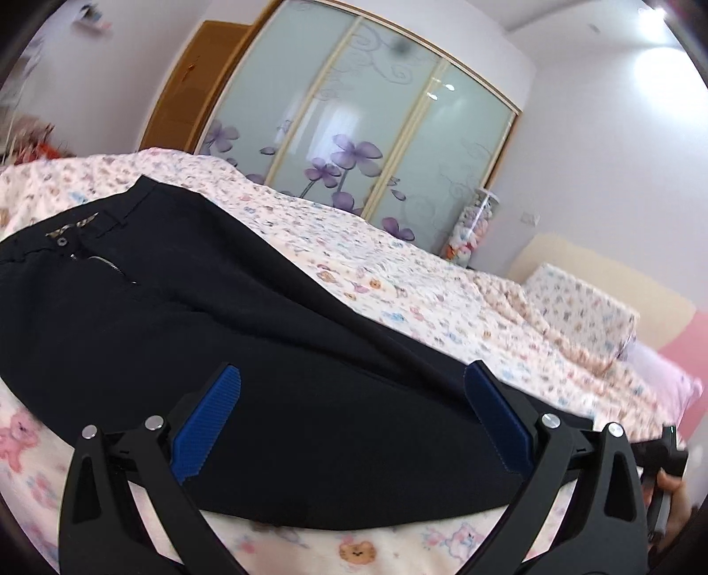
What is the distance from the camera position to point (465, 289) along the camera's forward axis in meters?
1.095

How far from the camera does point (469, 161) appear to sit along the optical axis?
2.148 meters

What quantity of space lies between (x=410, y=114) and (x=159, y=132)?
2653 mm

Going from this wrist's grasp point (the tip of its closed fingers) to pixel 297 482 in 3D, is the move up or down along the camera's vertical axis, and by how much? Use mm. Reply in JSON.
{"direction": "down", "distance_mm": 82}

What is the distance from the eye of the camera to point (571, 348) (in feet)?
2.466

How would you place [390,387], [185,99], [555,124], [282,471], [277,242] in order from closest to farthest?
[282,471] < [390,387] < [277,242] < [555,124] < [185,99]

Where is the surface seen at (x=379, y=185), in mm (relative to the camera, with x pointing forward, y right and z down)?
(2159, 219, -859)

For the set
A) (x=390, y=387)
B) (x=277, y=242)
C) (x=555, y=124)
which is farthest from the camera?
(x=555, y=124)

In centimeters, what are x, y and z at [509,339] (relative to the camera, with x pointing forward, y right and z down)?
(67.8, 44.9, 14.7)

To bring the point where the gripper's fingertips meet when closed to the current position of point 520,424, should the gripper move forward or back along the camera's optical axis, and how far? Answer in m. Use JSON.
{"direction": "back", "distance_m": 0.067}

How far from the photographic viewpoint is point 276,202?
95.4cm

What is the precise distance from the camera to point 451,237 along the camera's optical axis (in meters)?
2.210

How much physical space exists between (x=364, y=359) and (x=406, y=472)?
0.135 metres

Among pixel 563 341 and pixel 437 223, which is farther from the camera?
pixel 437 223

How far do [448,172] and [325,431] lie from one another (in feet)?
8.059

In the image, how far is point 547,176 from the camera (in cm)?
156.6

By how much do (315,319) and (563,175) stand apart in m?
2.095

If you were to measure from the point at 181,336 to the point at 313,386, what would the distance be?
119 millimetres

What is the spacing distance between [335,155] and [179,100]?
1.997 m

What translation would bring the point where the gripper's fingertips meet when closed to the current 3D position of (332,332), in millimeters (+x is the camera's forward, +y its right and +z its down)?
(162, -22, 13)

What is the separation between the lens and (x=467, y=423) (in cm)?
26.4

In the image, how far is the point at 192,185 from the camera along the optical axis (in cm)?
60.7

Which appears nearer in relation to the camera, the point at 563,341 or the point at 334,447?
the point at 334,447

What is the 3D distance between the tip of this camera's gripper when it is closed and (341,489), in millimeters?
94

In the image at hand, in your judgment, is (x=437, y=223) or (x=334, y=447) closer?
(x=334, y=447)

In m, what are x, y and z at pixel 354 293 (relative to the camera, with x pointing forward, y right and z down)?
(0.491, 0.002, 0.010)

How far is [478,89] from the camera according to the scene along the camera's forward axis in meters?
1.858
